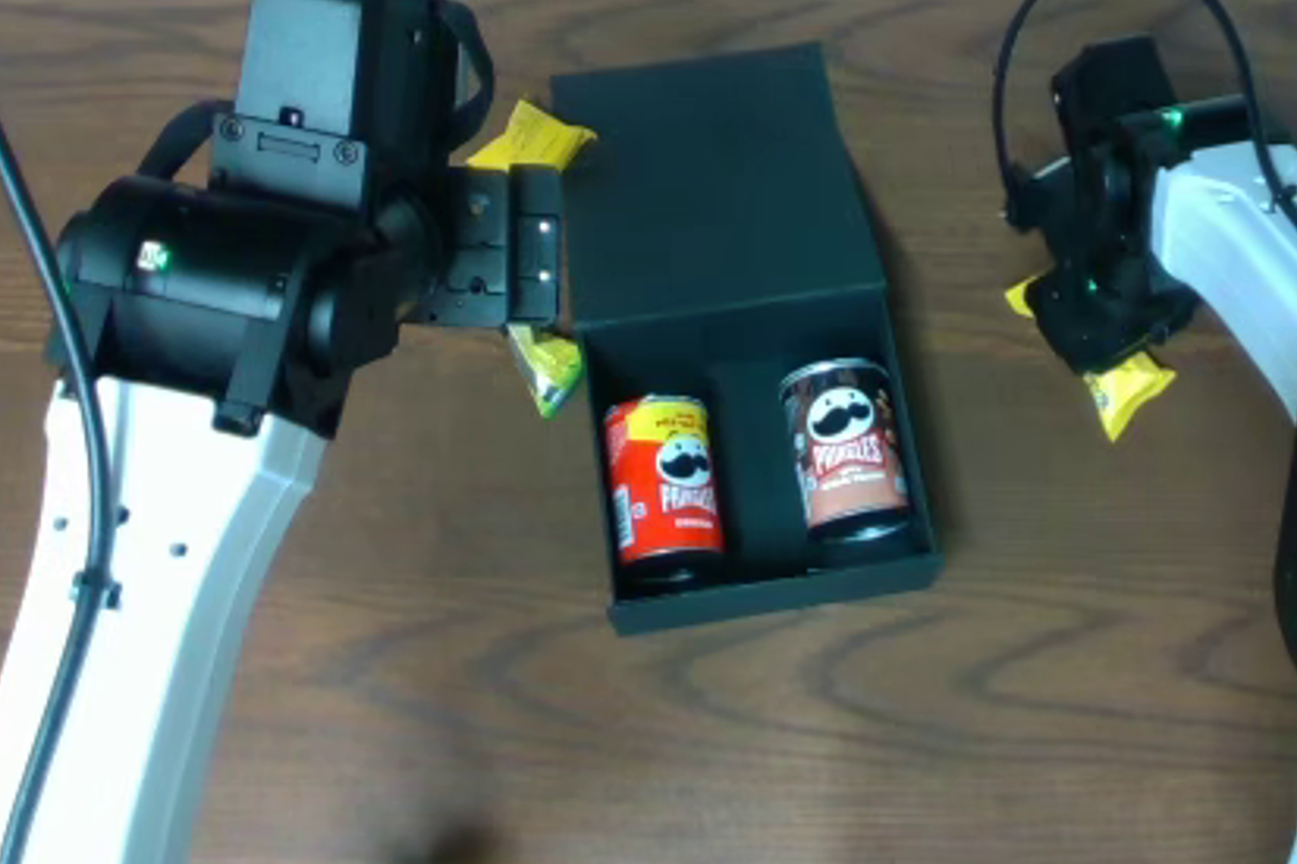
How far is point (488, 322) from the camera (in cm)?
59.2
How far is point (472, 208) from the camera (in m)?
0.580
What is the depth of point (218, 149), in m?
0.455
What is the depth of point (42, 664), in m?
0.387
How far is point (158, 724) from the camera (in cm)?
39.1
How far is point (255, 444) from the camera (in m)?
0.400
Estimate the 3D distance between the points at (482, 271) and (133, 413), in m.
0.206
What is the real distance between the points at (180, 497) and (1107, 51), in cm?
53.9
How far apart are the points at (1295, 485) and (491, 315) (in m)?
0.325
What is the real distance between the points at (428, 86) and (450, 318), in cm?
13.0
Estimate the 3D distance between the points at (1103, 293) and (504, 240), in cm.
36.5
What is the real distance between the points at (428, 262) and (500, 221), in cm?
5.7
